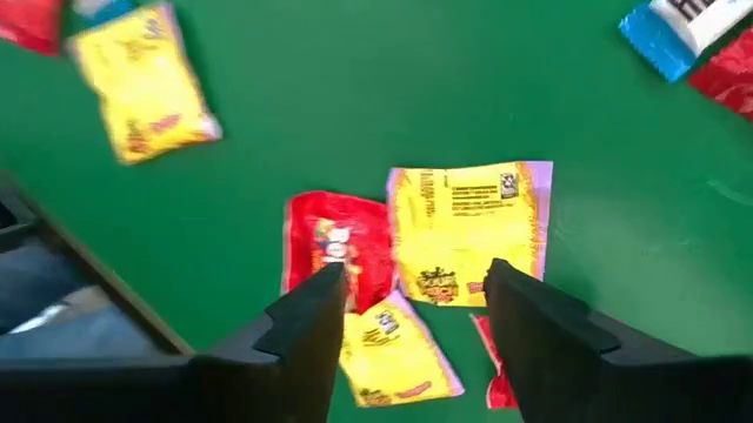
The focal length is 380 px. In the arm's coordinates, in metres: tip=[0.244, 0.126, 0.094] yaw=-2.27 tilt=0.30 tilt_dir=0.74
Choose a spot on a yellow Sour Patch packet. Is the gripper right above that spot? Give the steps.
Yellow Sour Patch packet: pixel (468, 212)
Where the gripper would land: (459, 191)
Offset right in the picture ≈ 0.005 m
Offset up in the picture ≈ -0.010 m
Picture right, in the arm's axes = (cos(yaw), sin(yaw)) = (cos(-2.27), sin(-2.27)) = (-0.644, -0.765)
Picture up, in the arm's axes = (-sin(yaw), cos(yaw)) = (0.765, -0.644)
Move = offset right × picture right + offset up × picture up = 0.005 × (-0.644, -0.765) + (-0.010) × (0.765, -0.644) = (-0.011, 0.003) m
Target = tip + move = (0.244, 0.126) + (-0.011, 0.003) = (0.233, 0.129) m
Distance to move = √((-0.011)² + 0.003²) = 0.011 m
Lined up (within 0.02 m)? 0.011 < 0.02, so yes
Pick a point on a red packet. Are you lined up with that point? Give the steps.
Red packet: pixel (500, 397)
Where the gripper would land: (459, 191)
Offset right in the picture ≈ 0.032 m
Offset up in the picture ≈ -0.127 m
Picture right, in the arm's axes = (cos(yaw), sin(yaw)) = (cos(-2.27), sin(-2.27)) = (-0.644, -0.765)
Picture up, in the arm's axes = (-sin(yaw), cos(yaw)) = (0.765, -0.644)
Move = offset right × picture right + offset up × picture up = 0.032 × (-0.644, -0.765) + (-0.127) × (0.765, -0.644) = (-0.118, 0.057) m
Target = tip + move = (0.244, 0.126) + (-0.118, 0.057) = (0.126, 0.183) m
Distance to move = √((-0.118)² + 0.057²) = 0.131 m
Lined up (within 0.02 m)? 0.131 ≥ 0.02, so no
